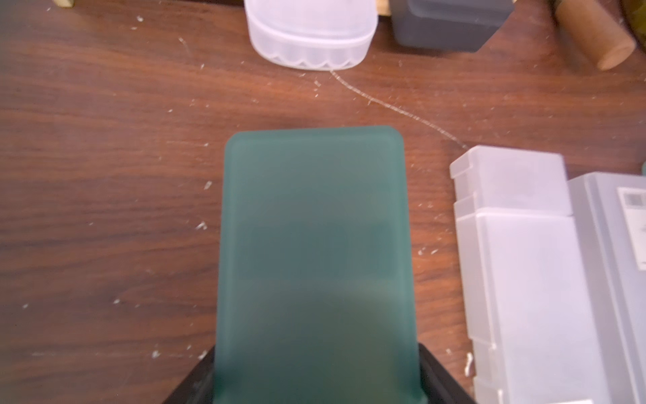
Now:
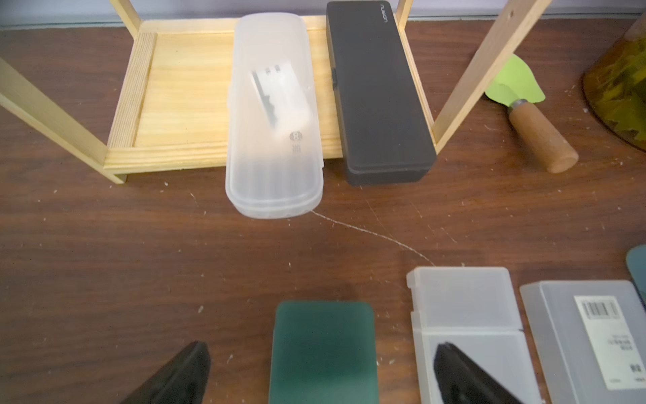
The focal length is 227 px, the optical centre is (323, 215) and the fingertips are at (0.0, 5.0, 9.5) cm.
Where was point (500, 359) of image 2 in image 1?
[550, 243]
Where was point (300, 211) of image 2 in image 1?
[343, 61]
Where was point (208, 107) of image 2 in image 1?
out of view
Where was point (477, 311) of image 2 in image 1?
[532, 195]
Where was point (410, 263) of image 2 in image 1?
[453, 153]
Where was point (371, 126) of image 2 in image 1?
out of view
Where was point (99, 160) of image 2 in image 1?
out of view
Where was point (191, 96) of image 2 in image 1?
out of view
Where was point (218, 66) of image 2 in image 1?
out of view
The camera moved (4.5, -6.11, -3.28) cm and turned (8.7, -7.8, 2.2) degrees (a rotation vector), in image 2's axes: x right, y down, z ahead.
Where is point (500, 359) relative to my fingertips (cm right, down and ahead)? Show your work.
Same point in image 1: (550, 243)
Lens distortion: small
With the camera's turn undone = (550, 243) rotated by (-8.7, 7.8, -2.2) degrees = (633, 276)
Parallax in x = 633 - 500 = 133 px
Pixels from centre = 633 - 323 = 310 px
Depth = (focal length * move right - pixels from centre * move ahead) / parallax = (227 * 4.5 - 310 * (-3.28)) / 133 = (1021.5 - (-1016.8)) / 133 = 2038.3 / 133 = 15.3 cm
Right of the camera ~ 12.0 cm
Down from the camera ~ 9.1 cm
From the fingertips = (right, down, depth) - fingertips = (12.0, 9.1, 15.3) - (0.0, 5.0, 9.5) = (12.0, 4.1, 5.8) cm
Is that point where the fingertips would close? no
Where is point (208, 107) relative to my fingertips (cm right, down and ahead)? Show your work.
Same point in image 1: out of view, so can't triangulate
Estimated depth ~ 21.4 cm
Right of the camera ~ -10.8 cm
Down from the camera ~ -9.6 cm
From the fingertips = (right, down, depth) - fingertips = (-10.8, -9.6, 21.4) - (0.0, 5.0, 9.5) = (-10.8, -14.6, 11.9) cm
Is that point where the fingertips would close? no
